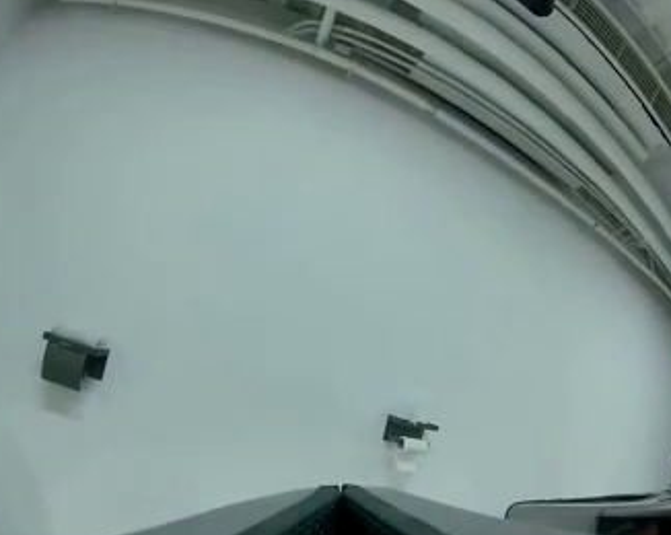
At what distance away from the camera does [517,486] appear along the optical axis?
1.102 m

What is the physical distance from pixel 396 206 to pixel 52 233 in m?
1.246

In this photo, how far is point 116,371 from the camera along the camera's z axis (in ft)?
2.558

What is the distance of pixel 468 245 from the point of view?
1358 mm

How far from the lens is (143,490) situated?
69.4 centimetres

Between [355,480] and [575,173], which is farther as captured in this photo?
[575,173]

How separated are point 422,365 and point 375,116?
110.6 cm

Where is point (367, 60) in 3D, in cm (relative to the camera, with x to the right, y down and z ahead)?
(14.9, -99.7, 140.7)

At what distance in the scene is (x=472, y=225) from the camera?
1404mm

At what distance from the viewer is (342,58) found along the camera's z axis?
1.319 metres

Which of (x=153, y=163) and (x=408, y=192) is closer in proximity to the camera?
(x=153, y=163)

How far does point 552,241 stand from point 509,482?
1337mm

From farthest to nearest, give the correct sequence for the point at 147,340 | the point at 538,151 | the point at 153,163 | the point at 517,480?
the point at 538,151, the point at 517,480, the point at 153,163, the point at 147,340

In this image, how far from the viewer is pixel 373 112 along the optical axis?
4.584ft

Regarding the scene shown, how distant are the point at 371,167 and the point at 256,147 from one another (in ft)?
1.521

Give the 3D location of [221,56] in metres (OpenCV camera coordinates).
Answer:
(-0.480, -0.929, 1.226)

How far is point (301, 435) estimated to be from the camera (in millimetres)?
904

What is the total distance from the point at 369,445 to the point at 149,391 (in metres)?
0.753

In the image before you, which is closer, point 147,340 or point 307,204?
point 147,340

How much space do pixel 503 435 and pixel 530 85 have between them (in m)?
1.585

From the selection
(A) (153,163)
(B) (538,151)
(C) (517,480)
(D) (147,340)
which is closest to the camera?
(D) (147,340)

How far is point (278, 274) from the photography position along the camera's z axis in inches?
40.63

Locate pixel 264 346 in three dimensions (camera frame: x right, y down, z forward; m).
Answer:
(-0.227, 0.248, 0.950)
